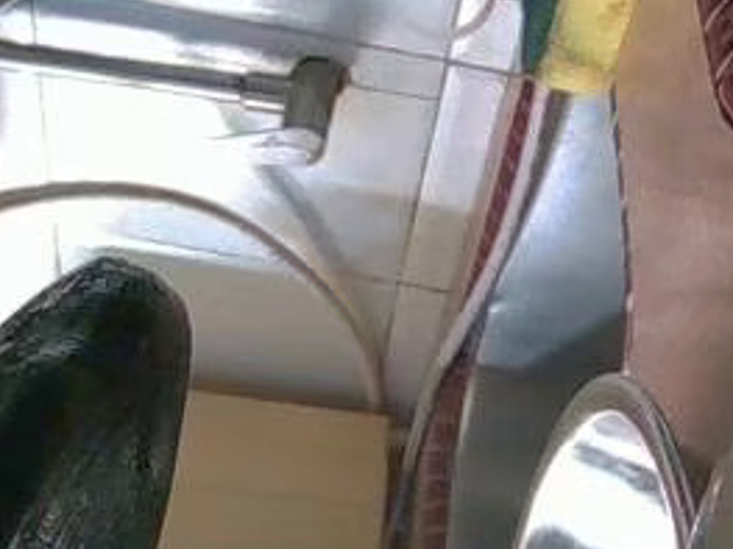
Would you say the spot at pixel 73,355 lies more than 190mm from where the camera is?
No
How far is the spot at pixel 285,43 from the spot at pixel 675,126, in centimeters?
That's roughly 40.6cm.
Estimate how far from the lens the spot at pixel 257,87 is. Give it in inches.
Around 24.5in.
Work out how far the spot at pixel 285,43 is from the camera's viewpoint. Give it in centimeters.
It's 63.4cm away.
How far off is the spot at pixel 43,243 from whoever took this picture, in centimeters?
I'd estimate 77.1cm.
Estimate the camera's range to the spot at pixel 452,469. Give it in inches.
I'd say 27.4in.
